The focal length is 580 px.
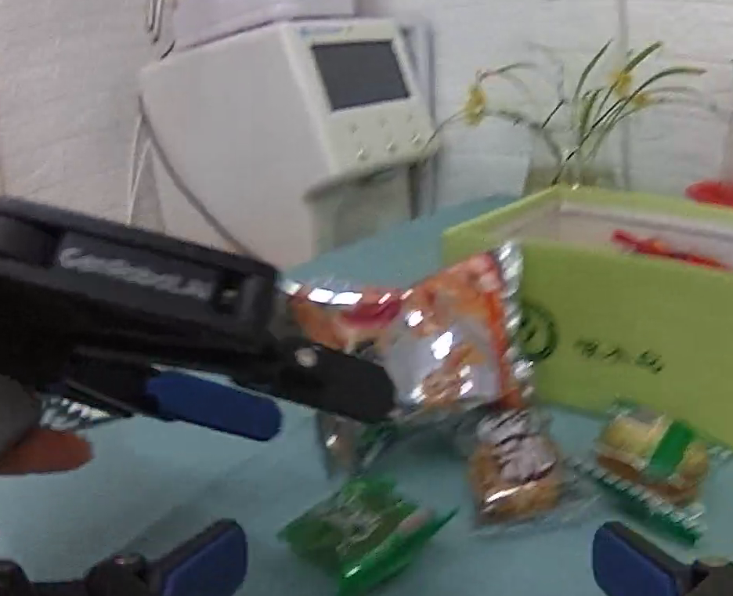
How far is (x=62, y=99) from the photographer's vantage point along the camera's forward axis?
915mm

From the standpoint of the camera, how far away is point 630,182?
696mm

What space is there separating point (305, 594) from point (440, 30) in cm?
80.5

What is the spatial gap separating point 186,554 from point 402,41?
2.801 feet

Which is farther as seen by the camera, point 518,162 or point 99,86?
point 99,86

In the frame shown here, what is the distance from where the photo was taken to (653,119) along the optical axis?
64.7 centimetres

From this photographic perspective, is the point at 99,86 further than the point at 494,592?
Yes

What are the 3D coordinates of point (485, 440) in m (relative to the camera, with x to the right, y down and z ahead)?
(0.051, 0.061, 0.242)

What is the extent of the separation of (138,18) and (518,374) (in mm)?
1067

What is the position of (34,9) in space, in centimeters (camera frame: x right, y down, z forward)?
(-59.7, -53.5, 82.5)

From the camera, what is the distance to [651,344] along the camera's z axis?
256 millimetres

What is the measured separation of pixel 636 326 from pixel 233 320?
0.668 ft

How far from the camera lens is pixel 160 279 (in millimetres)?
126

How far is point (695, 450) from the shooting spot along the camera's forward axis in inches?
8.62

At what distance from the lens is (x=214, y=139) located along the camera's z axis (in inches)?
33.19

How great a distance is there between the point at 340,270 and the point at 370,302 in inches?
12.75

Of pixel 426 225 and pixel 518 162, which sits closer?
pixel 426 225

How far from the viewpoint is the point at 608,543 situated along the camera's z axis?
111mm

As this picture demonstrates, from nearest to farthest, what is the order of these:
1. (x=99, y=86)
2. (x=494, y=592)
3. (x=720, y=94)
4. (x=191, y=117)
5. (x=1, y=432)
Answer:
(x=1, y=432) → (x=494, y=592) → (x=720, y=94) → (x=191, y=117) → (x=99, y=86)

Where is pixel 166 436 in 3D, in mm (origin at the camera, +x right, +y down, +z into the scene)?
(-120, 78, 325)

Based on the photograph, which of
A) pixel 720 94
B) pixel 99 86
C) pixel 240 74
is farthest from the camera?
pixel 99 86

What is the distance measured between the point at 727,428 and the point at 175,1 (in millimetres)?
1004

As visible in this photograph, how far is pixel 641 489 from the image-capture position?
8.15 inches
